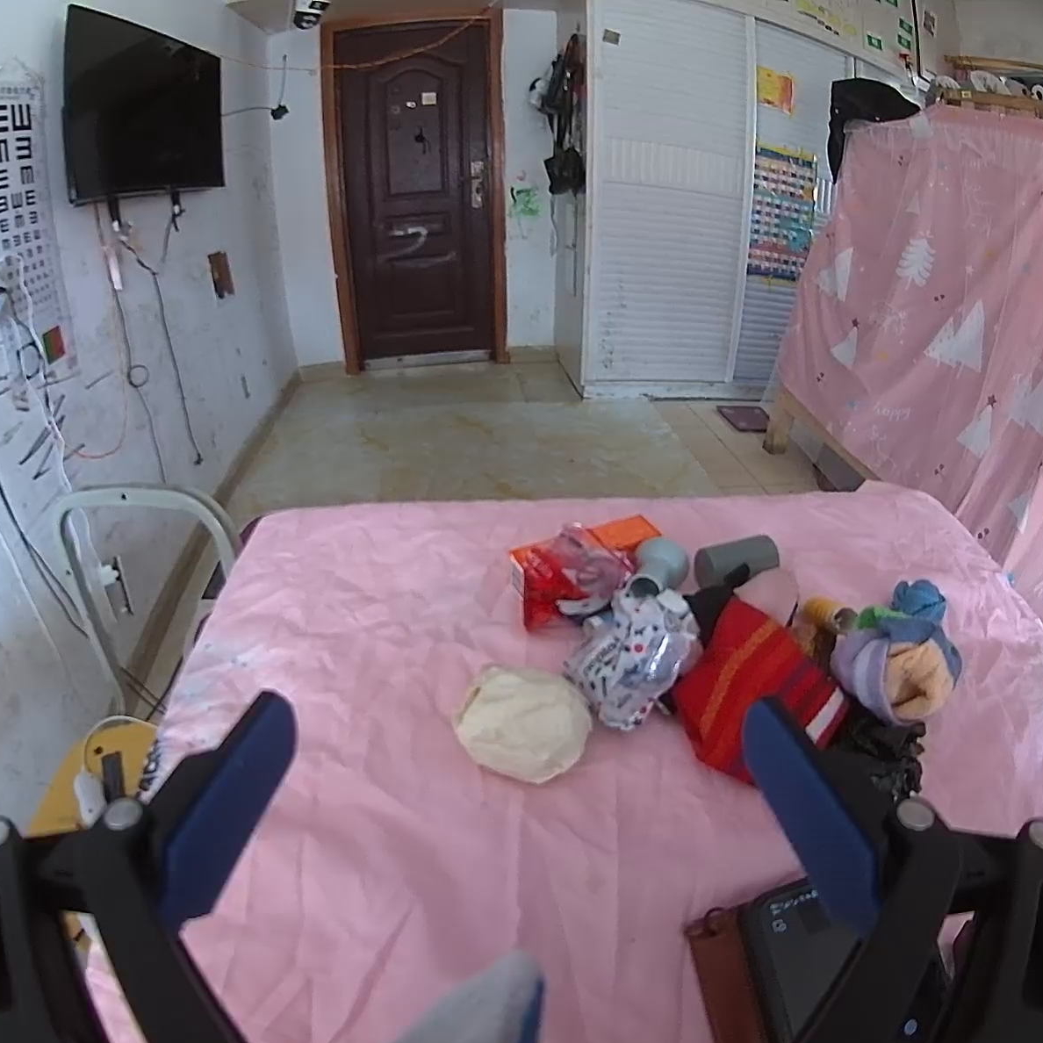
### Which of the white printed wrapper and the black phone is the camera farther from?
the white printed wrapper

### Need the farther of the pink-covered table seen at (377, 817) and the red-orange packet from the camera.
the red-orange packet

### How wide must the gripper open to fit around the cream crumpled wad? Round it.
approx. 0.05 m

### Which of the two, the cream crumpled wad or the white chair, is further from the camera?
the white chair

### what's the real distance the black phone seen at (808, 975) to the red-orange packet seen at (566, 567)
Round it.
approx. 0.21 m

